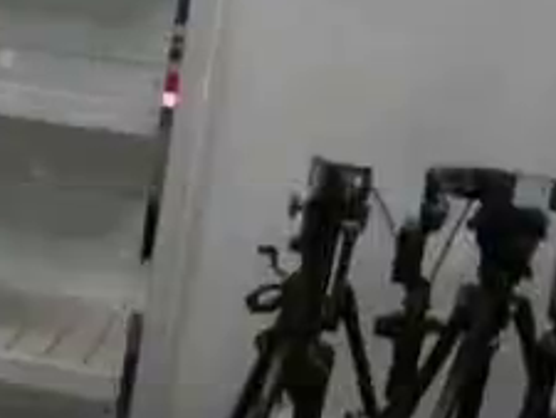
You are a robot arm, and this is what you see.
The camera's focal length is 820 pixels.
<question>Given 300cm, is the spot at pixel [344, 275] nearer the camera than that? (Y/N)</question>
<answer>Y</answer>
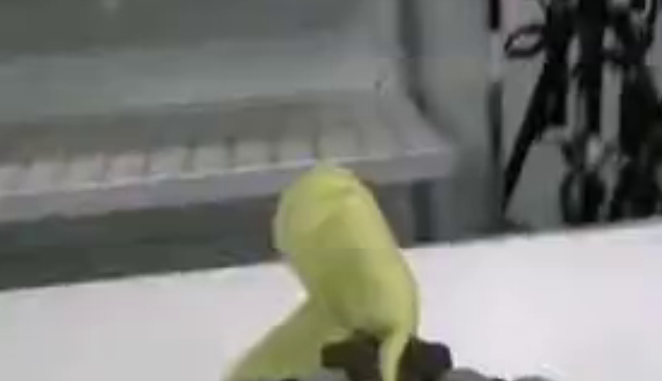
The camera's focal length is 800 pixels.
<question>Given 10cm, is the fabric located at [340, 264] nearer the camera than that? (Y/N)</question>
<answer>N</answer>
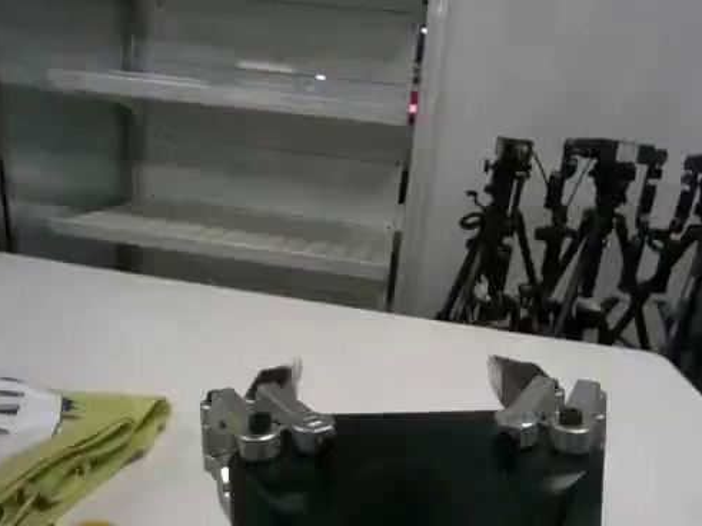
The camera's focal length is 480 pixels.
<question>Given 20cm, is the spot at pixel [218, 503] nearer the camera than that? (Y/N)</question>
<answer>N</answer>
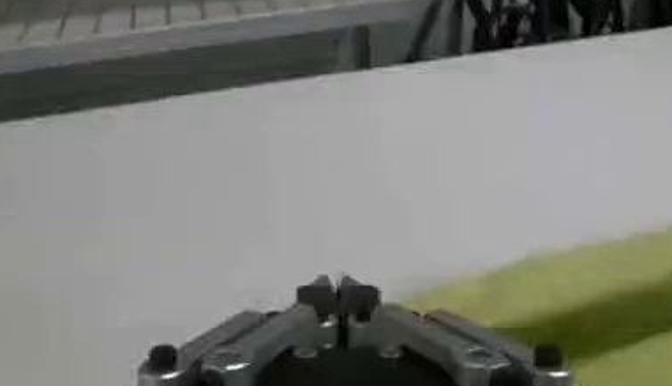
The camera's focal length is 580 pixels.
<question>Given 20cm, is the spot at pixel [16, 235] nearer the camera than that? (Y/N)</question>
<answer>N</answer>
